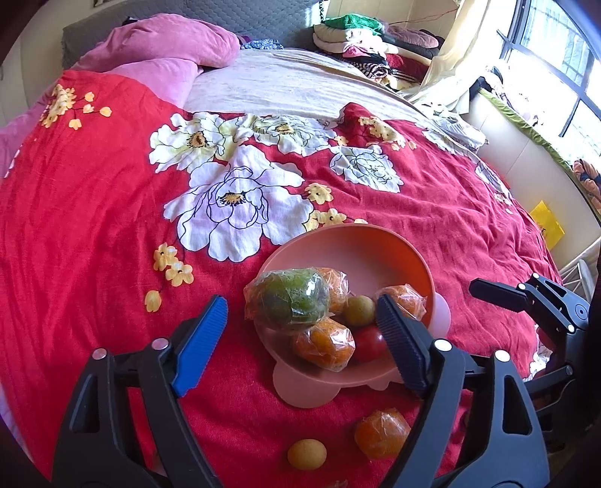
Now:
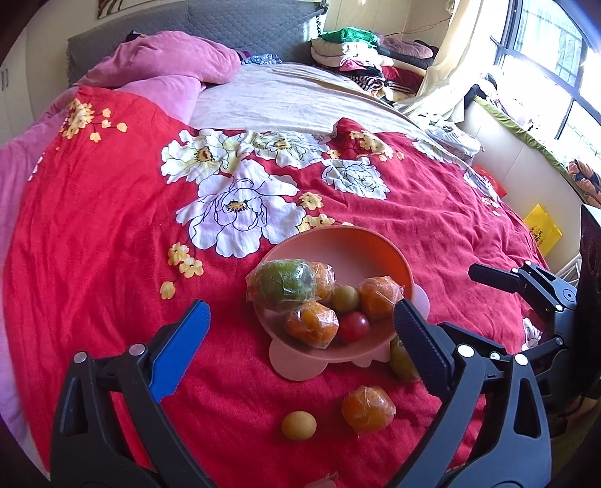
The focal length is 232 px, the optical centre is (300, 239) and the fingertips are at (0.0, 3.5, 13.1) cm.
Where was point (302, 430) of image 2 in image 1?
[311, 459]
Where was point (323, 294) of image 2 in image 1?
[336, 307]
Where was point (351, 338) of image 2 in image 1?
[367, 357]
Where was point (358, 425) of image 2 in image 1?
[374, 454]
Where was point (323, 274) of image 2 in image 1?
[337, 284]
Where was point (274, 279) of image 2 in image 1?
[280, 297]
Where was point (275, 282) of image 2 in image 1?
[281, 301]
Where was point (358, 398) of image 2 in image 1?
[373, 425]
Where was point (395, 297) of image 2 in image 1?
[417, 310]
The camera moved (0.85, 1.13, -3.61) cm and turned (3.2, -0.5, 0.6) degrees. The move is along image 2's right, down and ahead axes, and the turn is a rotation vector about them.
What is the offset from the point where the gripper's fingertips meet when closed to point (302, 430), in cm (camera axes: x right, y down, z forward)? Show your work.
In image 1: (311, 459)
Lens distortion: too large to triangulate
Estimated depth ≈ 12.5 cm
Right of the camera ≈ 0.2 cm
Down from the camera ≈ 13.8 cm
Offset = (right, down, depth) - fingertips = (0.2, 13.8, 12.5) - (0.0, 3.5, 13.1) = (0.2, 10.3, -0.6) cm
Would the fingertips close on that exact spot? no
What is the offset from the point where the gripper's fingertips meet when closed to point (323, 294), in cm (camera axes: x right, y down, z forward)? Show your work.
In image 1: (336, 307)
Lens distortion: small
With the camera's turn undone = (336, 307) rotated by (-3.2, 0.5, -0.6) degrees = (340, 321)
Parallax in y = 321 - 294 = 27 px
Pixels from centre = 321 - 239 = 82 px
Depth = (focal length · move down - pixels from centre · move ahead) / parallax = (232 · 1.13 - 82 · (-3.61)) / 27 = (262.16 - (-296.02)) / 27 = 558.18 / 27 = 20.7 cm
Right of the camera ≈ 2.2 cm
Down from the camera ≈ 5.0 cm
Offset = (right, down, depth) - fingertips = (2.2, 5.0, 20.7) - (0.0, 3.5, 13.1) = (2.2, 1.5, 7.6) cm
Would the fingertips close on that exact spot? no
